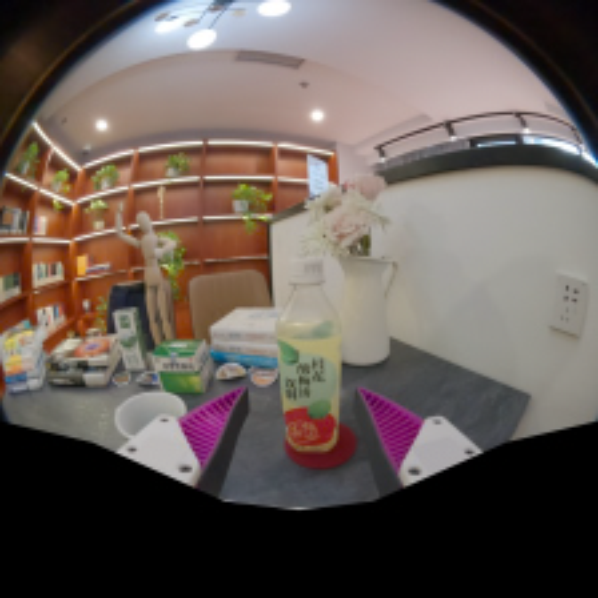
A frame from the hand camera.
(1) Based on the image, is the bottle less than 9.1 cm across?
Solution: yep
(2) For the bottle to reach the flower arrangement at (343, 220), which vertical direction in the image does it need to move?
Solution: up
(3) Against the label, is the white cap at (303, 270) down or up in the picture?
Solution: up
